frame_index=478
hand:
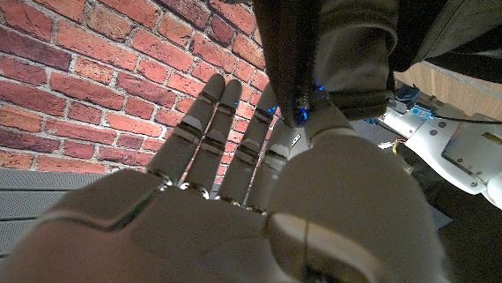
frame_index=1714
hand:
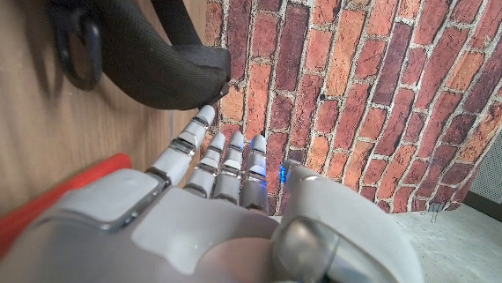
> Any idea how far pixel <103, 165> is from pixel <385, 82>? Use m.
0.66
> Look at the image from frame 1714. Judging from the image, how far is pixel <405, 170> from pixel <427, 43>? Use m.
0.35
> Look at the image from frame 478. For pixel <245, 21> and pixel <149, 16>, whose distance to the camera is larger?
pixel <245, 21>
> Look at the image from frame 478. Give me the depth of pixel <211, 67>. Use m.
0.73
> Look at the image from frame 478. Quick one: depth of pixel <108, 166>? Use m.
0.73
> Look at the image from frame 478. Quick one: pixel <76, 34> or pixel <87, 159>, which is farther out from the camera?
pixel <87, 159>
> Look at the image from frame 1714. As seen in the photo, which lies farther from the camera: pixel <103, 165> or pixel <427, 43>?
pixel <427, 43>
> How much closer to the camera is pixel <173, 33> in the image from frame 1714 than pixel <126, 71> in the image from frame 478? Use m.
0.44
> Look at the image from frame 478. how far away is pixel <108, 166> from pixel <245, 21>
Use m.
0.72
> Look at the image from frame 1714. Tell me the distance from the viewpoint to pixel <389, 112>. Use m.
0.59
